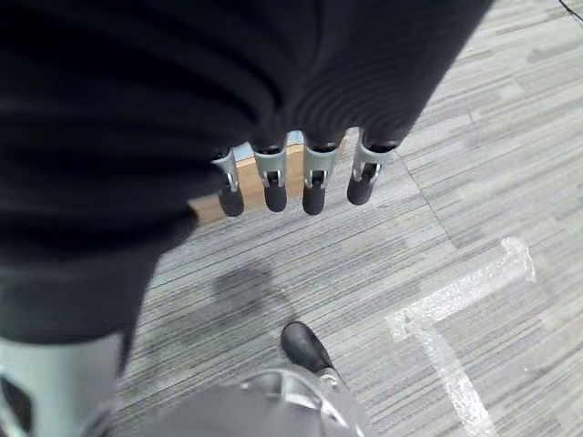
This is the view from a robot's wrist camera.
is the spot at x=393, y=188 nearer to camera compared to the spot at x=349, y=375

no

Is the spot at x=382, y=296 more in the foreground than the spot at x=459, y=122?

yes

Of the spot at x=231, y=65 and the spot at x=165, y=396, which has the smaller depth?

the spot at x=231, y=65

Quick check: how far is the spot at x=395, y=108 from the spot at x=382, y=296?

about 59.1 cm

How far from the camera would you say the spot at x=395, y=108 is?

about 10.5 cm

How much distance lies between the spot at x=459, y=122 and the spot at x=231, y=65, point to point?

about 90.6 cm

